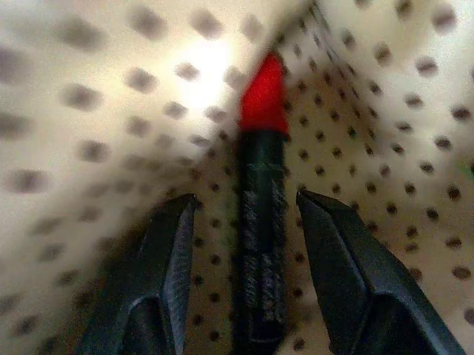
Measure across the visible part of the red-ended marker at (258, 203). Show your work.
Actual size ≈ 1.6 cm
Edge pixels: (239, 203), (284, 204)
Apparent size = √((284 - 239)² + (204 - 203)²) = 45 px
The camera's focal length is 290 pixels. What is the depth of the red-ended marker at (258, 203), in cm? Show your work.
Depth = focal length × actual size / apparent size = 290 × 1.6 / 45 = 10.3 cm
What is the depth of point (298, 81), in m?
0.11
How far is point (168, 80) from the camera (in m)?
0.07
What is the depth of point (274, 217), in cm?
10.2
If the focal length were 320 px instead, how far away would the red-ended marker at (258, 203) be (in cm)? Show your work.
Depth = focal length × actual size / apparent size = 320 × 1.6 / 45 = 11.4 cm
